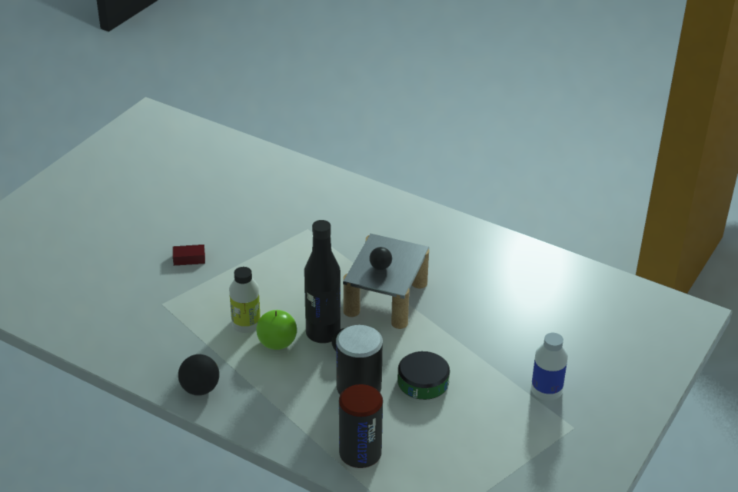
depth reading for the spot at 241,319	2.16 meters
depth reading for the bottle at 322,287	2.08 meters
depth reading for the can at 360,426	1.88 meters
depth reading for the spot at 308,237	2.39 meters
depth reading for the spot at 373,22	4.58 meters
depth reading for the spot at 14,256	2.33 meters
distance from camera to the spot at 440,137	4.01 meters
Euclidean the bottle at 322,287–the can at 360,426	0.29 meters
